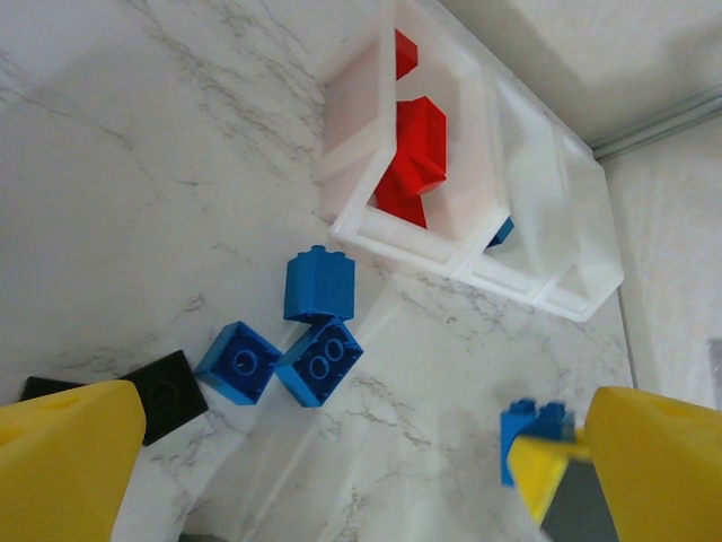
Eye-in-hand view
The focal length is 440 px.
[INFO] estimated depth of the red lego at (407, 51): 12.7 inches
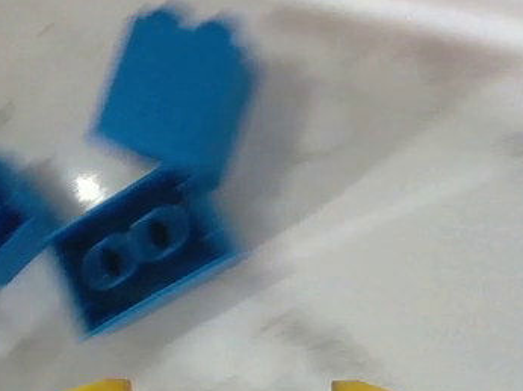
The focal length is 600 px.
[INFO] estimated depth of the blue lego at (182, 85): 6.2 inches
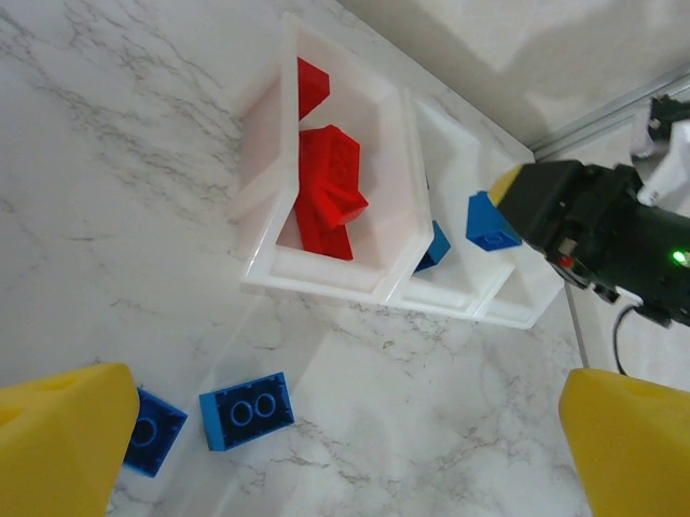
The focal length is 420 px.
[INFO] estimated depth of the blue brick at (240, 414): 9.4 inches
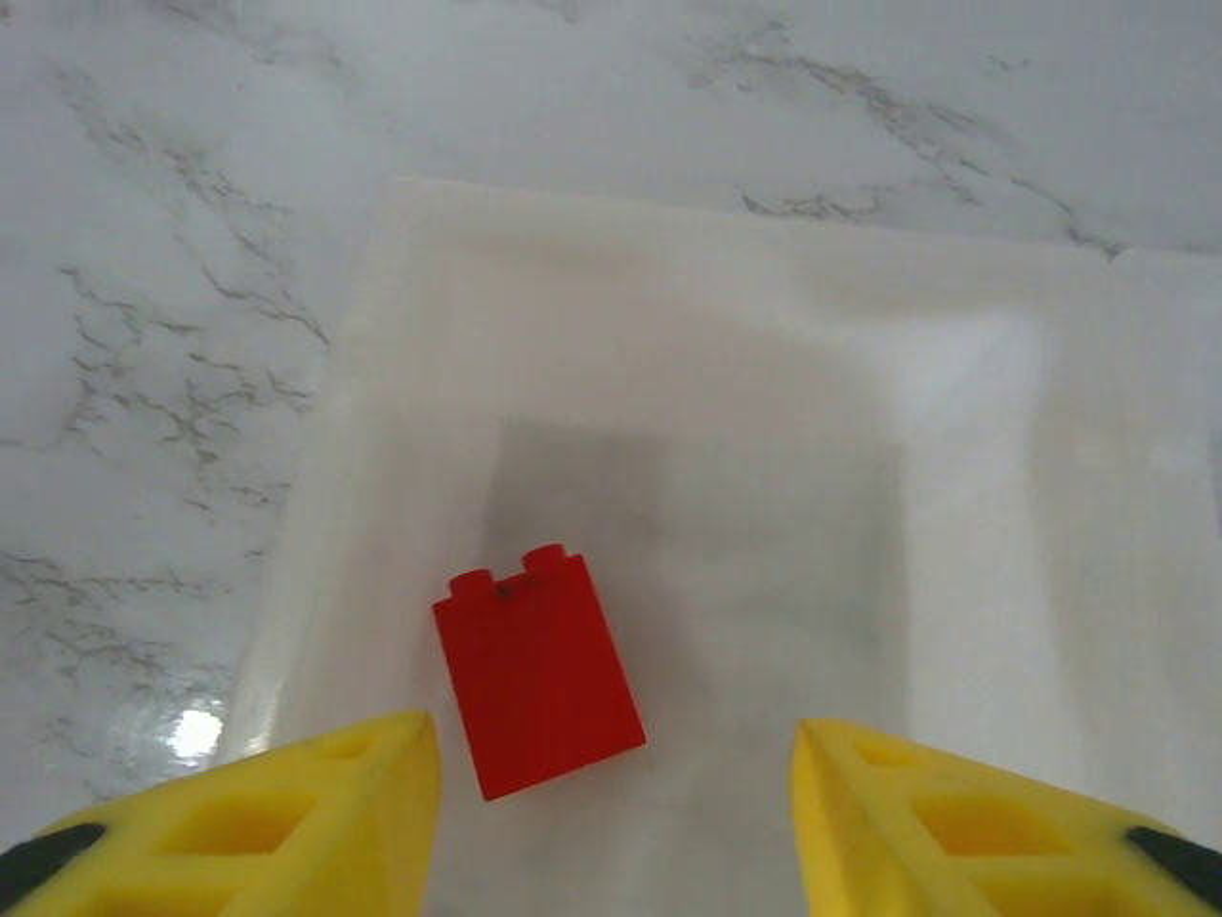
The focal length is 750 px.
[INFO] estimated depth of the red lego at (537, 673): 5.6 inches
